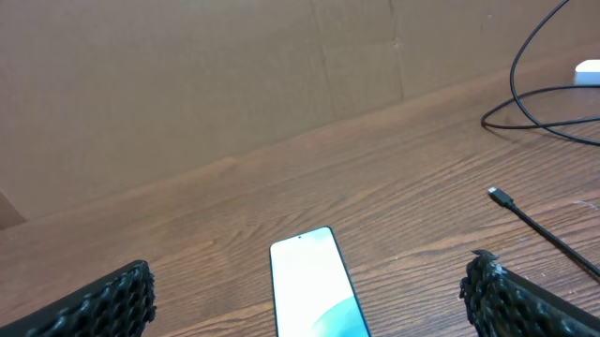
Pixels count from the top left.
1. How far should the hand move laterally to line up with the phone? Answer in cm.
1.4 to the right
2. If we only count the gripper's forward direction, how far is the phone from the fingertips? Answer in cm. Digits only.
12.8
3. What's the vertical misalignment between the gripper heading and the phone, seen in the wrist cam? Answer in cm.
16.0 down
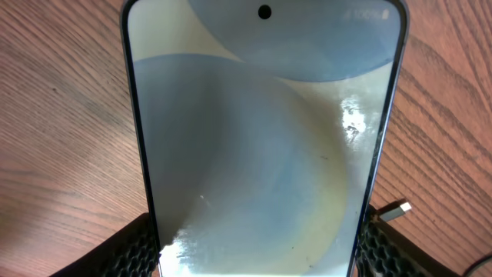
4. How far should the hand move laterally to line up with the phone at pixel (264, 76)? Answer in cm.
0.6 to the right
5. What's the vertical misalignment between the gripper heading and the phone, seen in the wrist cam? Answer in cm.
5.7 up
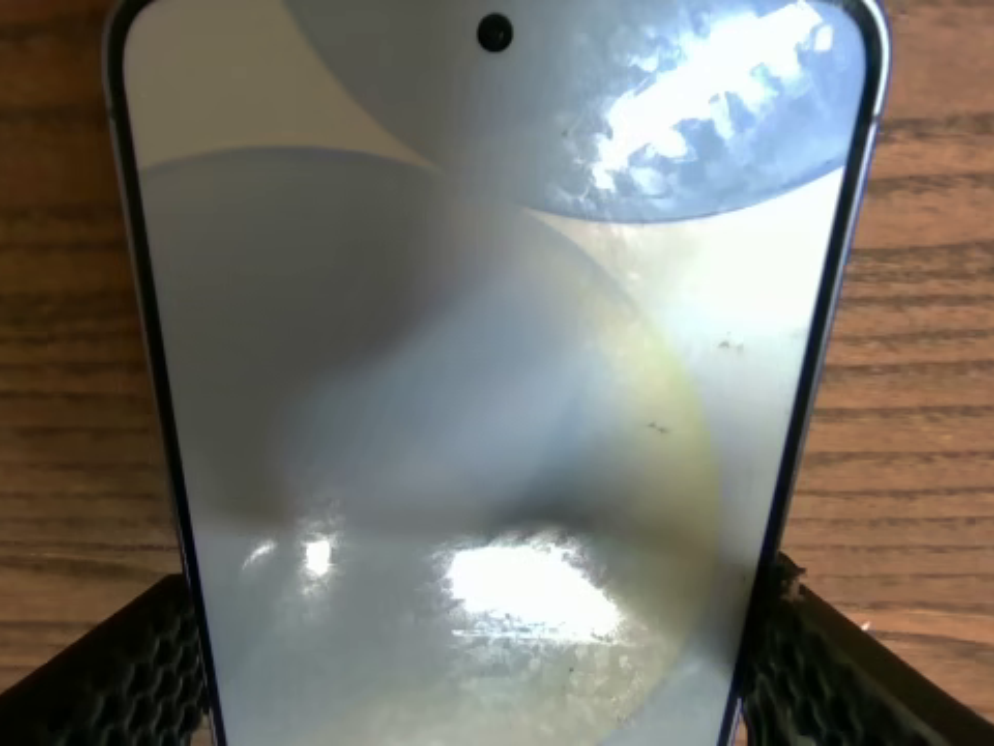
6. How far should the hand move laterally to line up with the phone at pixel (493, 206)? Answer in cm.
0.6 to the right
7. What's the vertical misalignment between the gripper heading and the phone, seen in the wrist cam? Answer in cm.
5.7 up
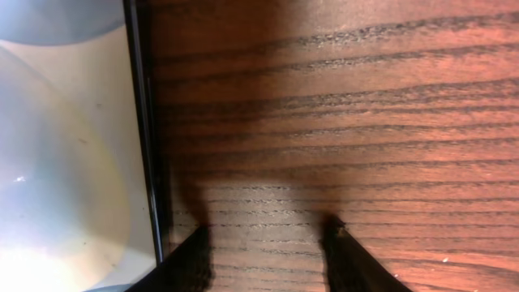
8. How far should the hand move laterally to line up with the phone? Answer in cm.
5.6 to the left
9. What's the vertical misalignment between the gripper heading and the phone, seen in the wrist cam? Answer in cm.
2.7 up
